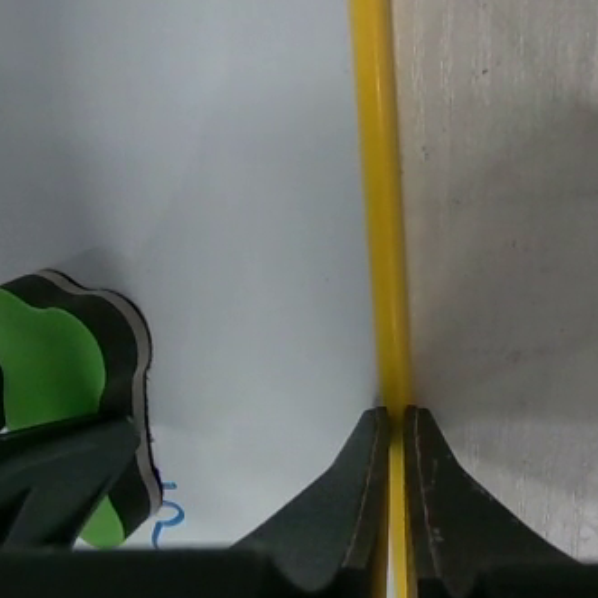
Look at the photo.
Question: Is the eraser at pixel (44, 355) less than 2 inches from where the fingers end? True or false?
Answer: False.

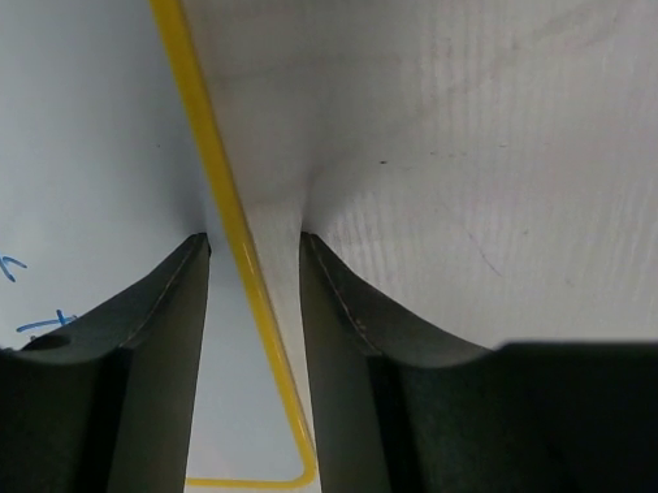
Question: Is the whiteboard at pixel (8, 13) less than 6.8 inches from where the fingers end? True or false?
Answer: True.

